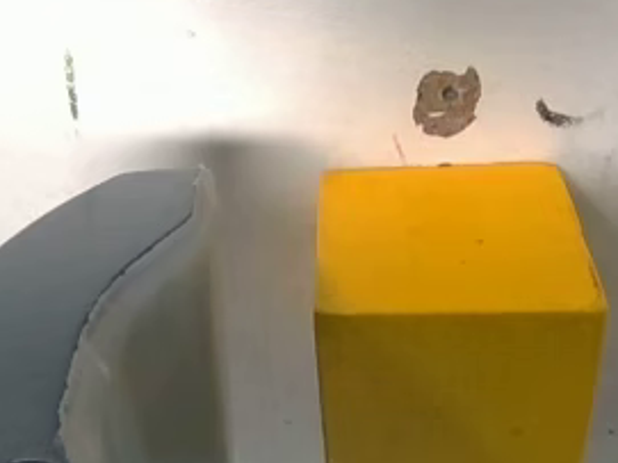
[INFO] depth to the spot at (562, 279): 12.9 cm.
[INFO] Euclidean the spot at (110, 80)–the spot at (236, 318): 5.6 cm.
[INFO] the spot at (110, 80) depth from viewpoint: 15.1 cm.
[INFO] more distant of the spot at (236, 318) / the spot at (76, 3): The spot at (236, 318).
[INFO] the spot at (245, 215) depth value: 16.6 cm.
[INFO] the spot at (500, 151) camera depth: 15.6 cm.
